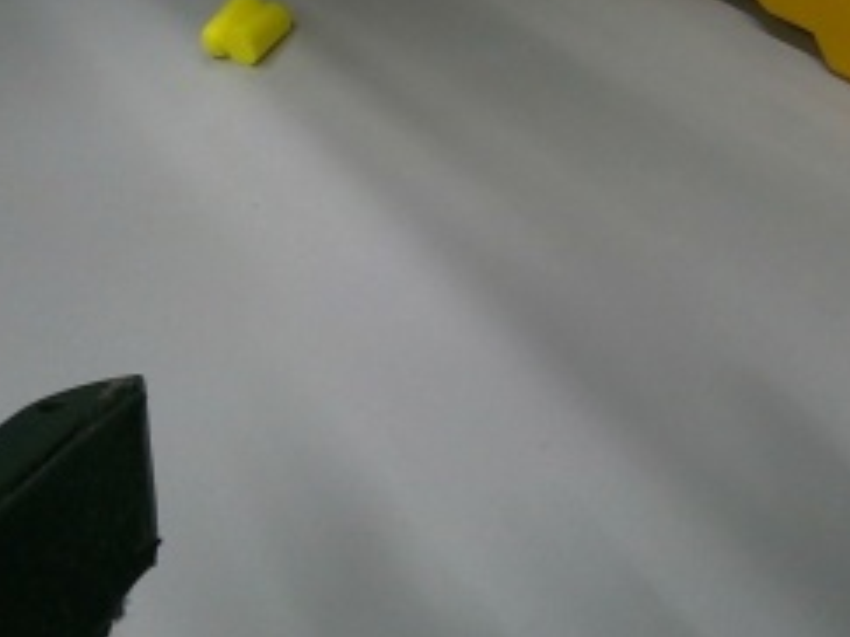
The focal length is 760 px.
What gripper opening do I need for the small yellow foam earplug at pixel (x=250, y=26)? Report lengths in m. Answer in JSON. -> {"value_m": 0.022}
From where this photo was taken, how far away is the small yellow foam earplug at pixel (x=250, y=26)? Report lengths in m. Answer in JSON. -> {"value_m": 0.243}
